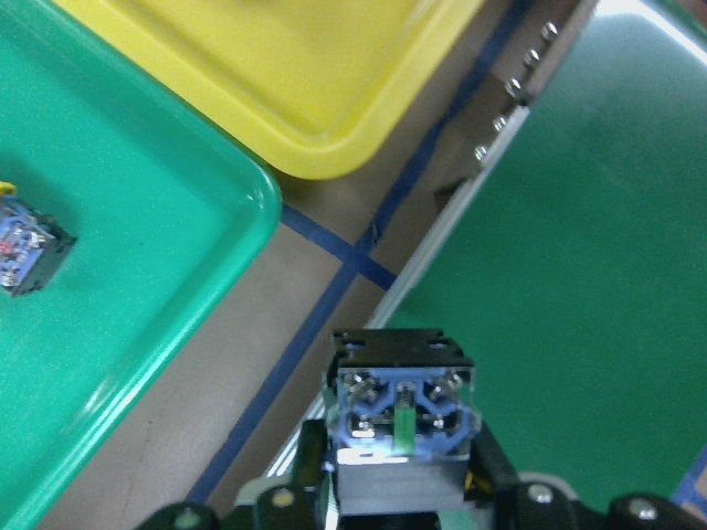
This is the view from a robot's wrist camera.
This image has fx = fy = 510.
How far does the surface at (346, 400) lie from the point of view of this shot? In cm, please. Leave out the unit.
12.5
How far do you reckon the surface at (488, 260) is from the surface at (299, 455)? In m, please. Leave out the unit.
0.120
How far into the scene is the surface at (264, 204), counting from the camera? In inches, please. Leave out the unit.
9.6
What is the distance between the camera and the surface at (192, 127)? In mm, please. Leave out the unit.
237
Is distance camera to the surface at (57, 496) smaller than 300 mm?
Yes
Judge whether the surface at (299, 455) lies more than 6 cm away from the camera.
Yes
